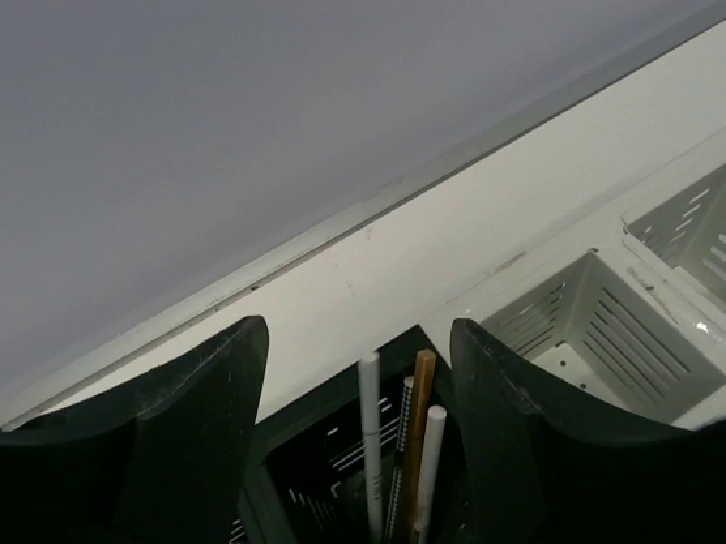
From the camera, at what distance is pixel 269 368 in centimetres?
37.2

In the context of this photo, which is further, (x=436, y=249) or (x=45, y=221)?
(x=436, y=249)

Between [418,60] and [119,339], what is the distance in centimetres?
32.4

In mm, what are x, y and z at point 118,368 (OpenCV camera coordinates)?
(-191, 75, 401)

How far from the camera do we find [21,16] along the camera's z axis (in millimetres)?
234

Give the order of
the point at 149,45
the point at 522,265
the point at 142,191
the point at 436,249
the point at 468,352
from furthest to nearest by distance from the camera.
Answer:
the point at 436,249 → the point at 142,191 → the point at 149,45 → the point at 522,265 → the point at 468,352

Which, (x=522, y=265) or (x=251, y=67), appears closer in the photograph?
(x=522, y=265)

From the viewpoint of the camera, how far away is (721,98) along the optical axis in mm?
409

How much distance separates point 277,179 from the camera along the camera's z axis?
1.266ft

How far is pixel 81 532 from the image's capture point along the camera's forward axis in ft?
0.20

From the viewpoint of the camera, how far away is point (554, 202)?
393mm

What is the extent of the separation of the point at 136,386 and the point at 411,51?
12.78 inches

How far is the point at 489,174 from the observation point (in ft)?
1.38

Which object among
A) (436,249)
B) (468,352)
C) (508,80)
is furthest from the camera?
(508,80)

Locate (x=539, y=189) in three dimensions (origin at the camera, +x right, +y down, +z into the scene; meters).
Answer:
(0.141, -0.065, 0.402)

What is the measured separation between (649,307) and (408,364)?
10.4 cm

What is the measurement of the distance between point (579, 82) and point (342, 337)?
0.32m

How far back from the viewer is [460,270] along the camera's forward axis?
0.38 m

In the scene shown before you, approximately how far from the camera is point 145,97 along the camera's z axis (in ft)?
0.95

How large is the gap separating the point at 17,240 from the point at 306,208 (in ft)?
0.66

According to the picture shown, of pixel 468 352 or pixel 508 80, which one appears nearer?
pixel 468 352

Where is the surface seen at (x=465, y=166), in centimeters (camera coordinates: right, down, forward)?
(8.8, -9.1, 43.6)

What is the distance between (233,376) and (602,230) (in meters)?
0.18
